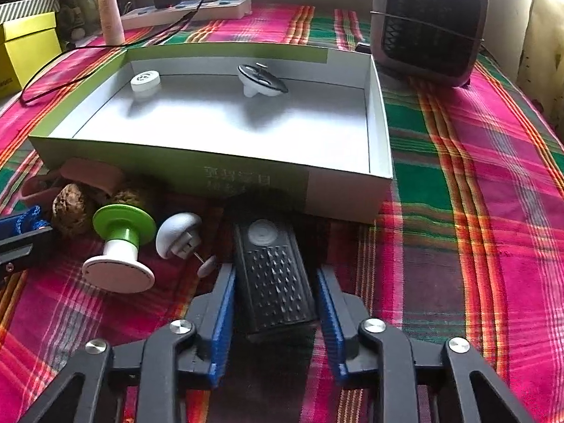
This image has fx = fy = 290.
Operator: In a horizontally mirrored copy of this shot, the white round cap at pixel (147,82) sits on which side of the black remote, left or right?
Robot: right
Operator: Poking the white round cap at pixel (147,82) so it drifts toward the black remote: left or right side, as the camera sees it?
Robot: left
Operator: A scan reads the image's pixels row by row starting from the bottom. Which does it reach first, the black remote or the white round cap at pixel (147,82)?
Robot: the black remote
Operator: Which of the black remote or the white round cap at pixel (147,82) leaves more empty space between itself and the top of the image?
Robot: the black remote
